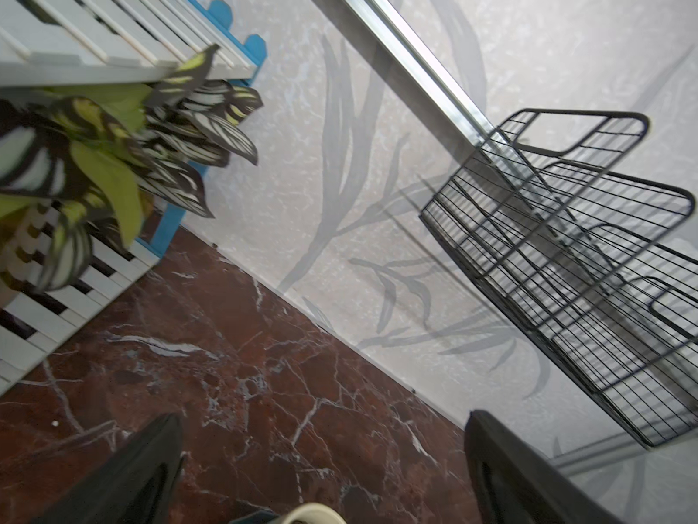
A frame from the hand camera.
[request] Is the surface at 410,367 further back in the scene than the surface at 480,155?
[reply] Yes
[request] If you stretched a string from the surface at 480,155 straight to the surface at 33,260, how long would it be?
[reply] About 20.8 inches apart.
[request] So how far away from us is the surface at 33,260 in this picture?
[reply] Roughly 10.4 inches.
